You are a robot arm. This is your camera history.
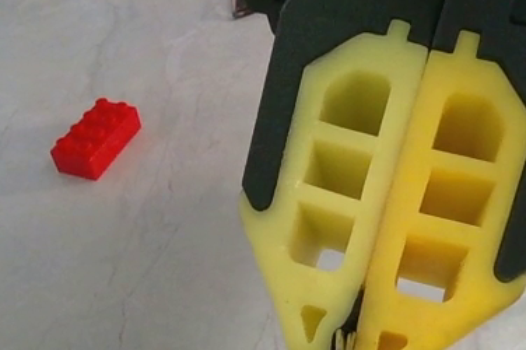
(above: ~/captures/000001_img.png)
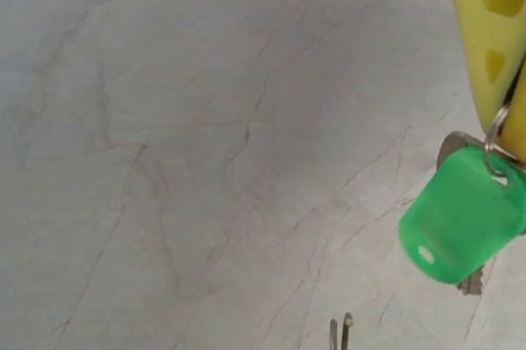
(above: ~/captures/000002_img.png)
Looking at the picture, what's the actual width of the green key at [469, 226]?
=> 2.0cm.
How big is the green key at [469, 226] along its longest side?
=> 3.0cm.
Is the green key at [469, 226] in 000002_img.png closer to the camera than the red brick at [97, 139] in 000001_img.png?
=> Yes.
